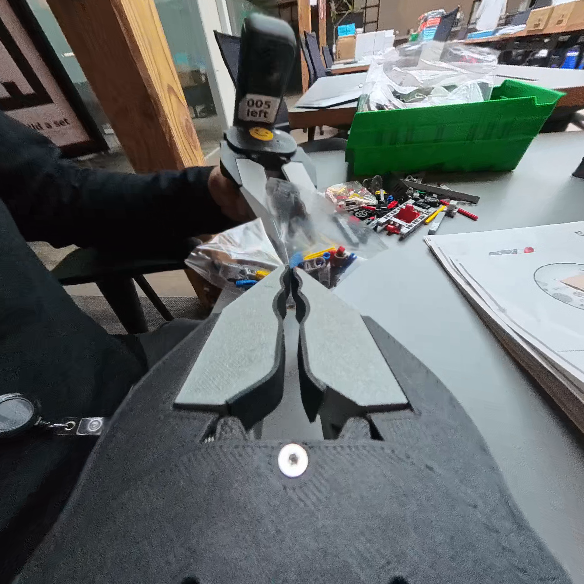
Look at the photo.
Looking from the camera, how much further away is the spot at column 512, row 307 than the bag near column 316, row 262?
(a) 41 millimetres
(b) 18 millimetres
(c) 27 millimetres
(d) 62 millimetres
=> (d) 62 millimetres
Estimate the distance from the camera to the spot at column 502, row 420.
(a) 318 millimetres
(b) 76 millimetres
(c) 156 millimetres
=> (c) 156 millimetres
What depth does the camera see the spot at column 406, row 100 at?
(a) 741 millimetres
(b) 509 millimetres
=> (b) 509 millimetres
How far off is the spot at column 300, row 132 from whoever took this picture?
(a) 3322 millimetres
(b) 7262 millimetres
=> (a) 3322 millimetres
Calculate the distance from the spot at column 300, row 132 to the bag near column 316, row 262.
(a) 5600 millimetres
(b) 3837 millimetres
=> (b) 3837 millimetres
Does the spot at column 116, row 122 lie farther from the camera than the spot at column 251, row 419?
(a) Yes
(b) No
=> (a) Yes
I want to know how far the spot at column 361, row 402 is from the camera.
(a) 19 millimetres
(b) 65 millimetres
(c) 35 millimetres
=> (b) 65 millimetres
